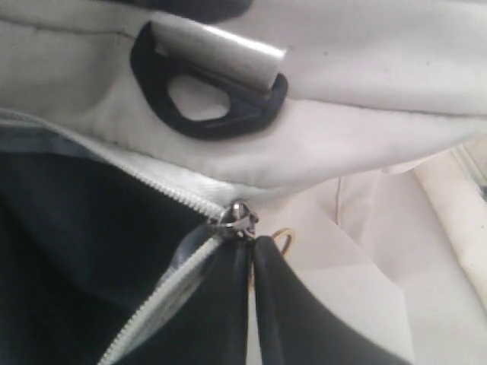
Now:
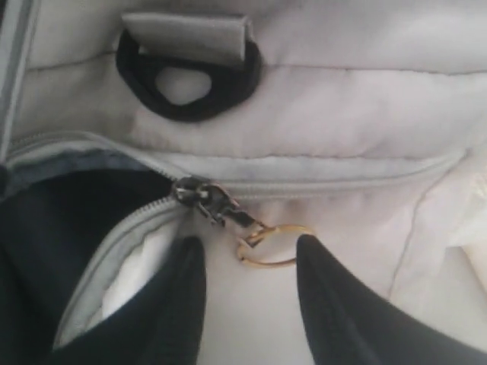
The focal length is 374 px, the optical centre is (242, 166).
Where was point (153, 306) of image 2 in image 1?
on the gripper
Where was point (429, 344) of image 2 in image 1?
on the gripper
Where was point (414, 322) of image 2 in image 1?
on the gripper
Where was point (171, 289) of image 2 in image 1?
on the gripper
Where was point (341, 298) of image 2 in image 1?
on the gripper
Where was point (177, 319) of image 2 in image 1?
on the gripper
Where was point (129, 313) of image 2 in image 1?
on the gripper
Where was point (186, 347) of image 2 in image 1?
on the gripper
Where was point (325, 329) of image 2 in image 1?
on the gripper
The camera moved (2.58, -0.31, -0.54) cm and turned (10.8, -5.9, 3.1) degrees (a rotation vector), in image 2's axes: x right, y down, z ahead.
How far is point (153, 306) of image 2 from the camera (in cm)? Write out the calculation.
Match in image 1: it moves with the camera, so can't triangulate
Estimated depth ~ 8.0 cm
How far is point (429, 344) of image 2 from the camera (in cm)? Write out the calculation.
Match in image 1: it moves with the camera, so can't triangulate
Estimated depth ~ 6.2 cm
